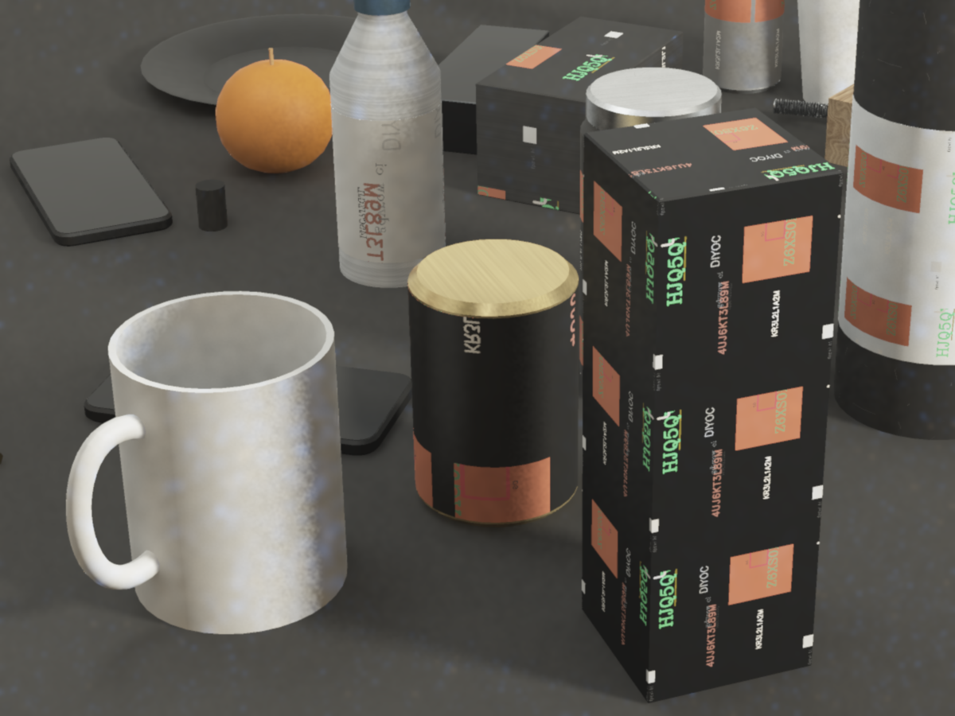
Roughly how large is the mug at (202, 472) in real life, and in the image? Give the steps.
Physical size ≈ 14.2 cm
Edge pixels: (192, 295), (212, 632)
Size in the image = sqrt((212 - 192)^2 + (632 - 295)^2) = 338 px
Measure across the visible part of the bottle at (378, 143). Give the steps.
Physical size ≈ 5.9 cm
Edge pixels: (332, 145), (441, 141)
Size in the image = sqrt((441 - 332)^2 + (145 - 141)^2) = 109 px
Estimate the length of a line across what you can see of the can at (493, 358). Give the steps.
Physical size ≈ 12.7 cm
Edge pixels: (493, 239), (493, 527)
Size in the image = 527 - 239 = 288 px
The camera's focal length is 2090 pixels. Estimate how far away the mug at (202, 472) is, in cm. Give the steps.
Distance = focal length * physical size / size in the image = 2090 * 14.2 / 338 = 87.8 cm
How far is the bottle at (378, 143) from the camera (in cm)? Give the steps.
Distance = focal length * physical size / size in the image = 2090 * 5.9 / 109 = 113.1 cm
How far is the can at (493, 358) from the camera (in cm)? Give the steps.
Distance = focal length * physical size / size in the image = 2090 * 12.7 / 288 = 92.2 cm
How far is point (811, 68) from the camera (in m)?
1.37
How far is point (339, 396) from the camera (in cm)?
101.8
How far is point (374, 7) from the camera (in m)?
1.09
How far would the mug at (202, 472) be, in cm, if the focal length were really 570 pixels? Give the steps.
Distance = focal length * physical size / size in the image = 570 * 14.2 / 338 = 23.9 cm
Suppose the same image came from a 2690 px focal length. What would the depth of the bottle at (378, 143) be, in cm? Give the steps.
Distance = focal length * physical size / size in the image = 2690 * 5.9 / 109 = 145.6 cm
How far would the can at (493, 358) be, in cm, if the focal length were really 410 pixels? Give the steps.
Distance = focal length * physical size / size in the image = 410 * 12.7 / 288 = 18.1 cm
